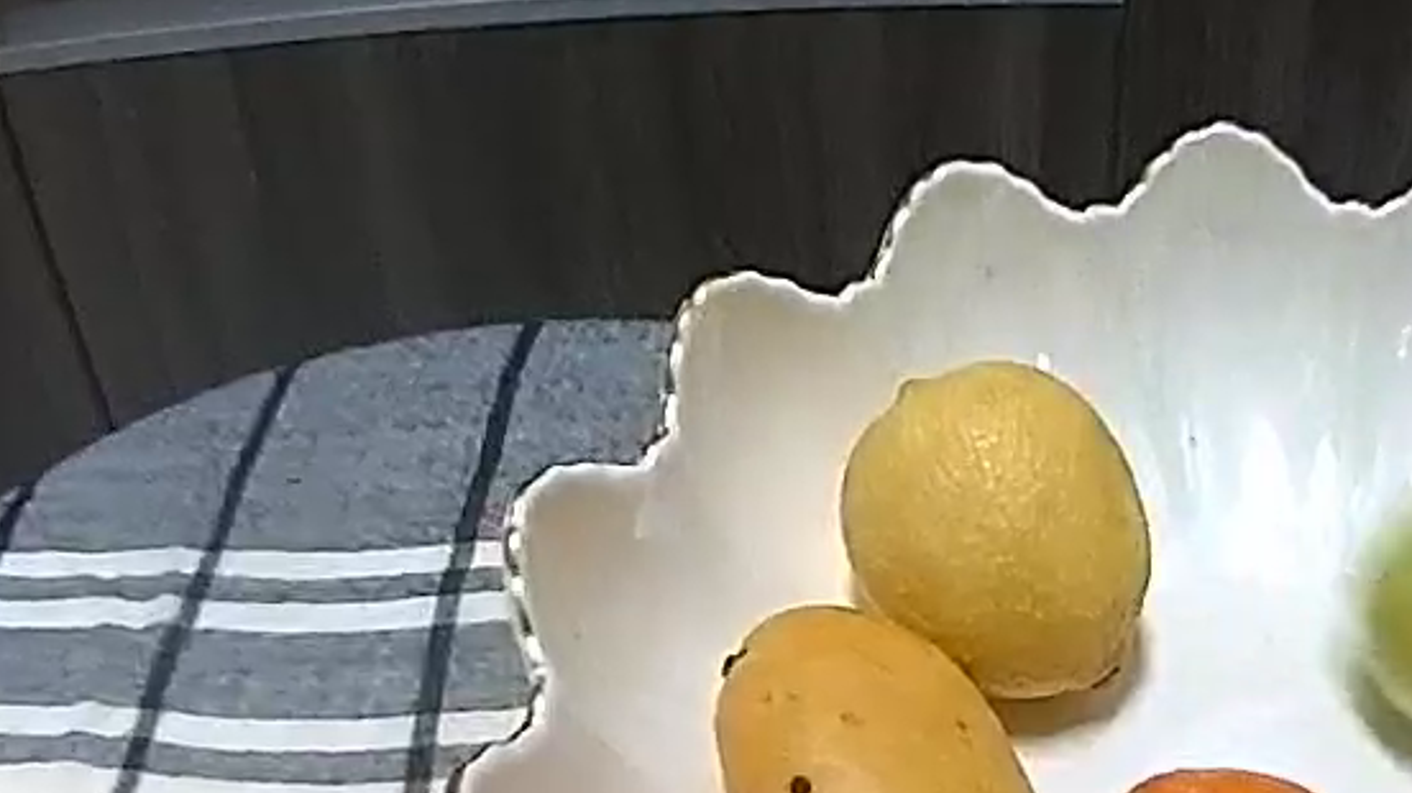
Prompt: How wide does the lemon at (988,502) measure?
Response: 2.3 inches

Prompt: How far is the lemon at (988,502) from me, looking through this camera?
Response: 10.6 inches

